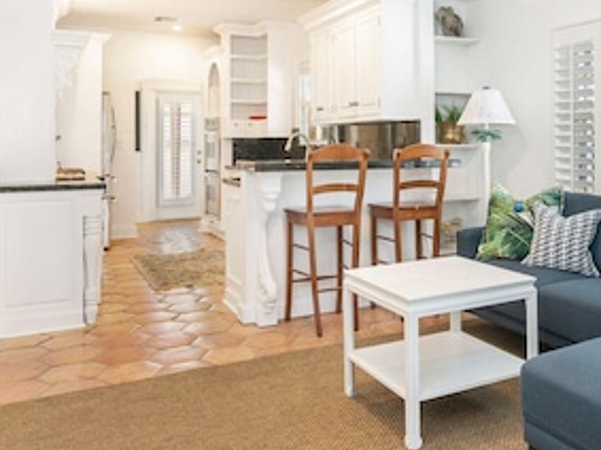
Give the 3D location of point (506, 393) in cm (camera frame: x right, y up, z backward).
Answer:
(100, -81, -305)

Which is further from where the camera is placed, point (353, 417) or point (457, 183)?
point (457, 183)

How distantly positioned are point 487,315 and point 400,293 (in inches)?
51.0

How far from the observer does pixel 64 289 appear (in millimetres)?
4572

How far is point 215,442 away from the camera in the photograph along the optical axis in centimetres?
280

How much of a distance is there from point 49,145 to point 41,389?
1852mm

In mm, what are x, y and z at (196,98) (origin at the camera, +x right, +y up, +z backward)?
(-1400, 1805, -9217)

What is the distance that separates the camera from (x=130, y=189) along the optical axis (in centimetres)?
904

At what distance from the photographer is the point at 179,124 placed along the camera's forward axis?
9205 mm

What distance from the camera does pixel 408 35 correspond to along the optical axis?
4892mm

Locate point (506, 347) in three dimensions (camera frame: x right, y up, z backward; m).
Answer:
(1.19, -0.70, -3.60)

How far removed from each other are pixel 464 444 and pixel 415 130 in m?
3.10

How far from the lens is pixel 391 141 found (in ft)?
18.1

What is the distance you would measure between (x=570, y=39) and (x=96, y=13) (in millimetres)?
5493

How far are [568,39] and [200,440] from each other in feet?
10.9

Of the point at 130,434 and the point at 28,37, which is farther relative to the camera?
the point at 28,37

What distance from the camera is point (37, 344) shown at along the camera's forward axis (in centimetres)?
433

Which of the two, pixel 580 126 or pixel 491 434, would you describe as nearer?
pixel 491 434

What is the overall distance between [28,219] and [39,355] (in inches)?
34.6

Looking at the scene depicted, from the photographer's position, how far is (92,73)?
7.34m

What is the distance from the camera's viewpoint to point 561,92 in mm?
4156

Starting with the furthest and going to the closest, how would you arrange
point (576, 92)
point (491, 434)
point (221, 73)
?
point (221, 73) > point (576, 92) > point (491, 434)

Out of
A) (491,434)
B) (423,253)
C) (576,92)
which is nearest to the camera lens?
(491,434)
